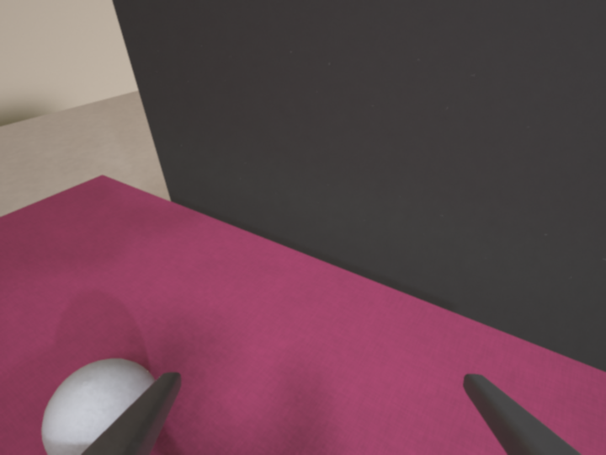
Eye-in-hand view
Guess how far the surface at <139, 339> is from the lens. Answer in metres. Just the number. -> 0.324
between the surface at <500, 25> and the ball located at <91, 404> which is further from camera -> surface at <500, 25>
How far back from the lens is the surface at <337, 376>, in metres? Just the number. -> 0.285
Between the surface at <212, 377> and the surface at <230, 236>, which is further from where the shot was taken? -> surface at <230, 236>
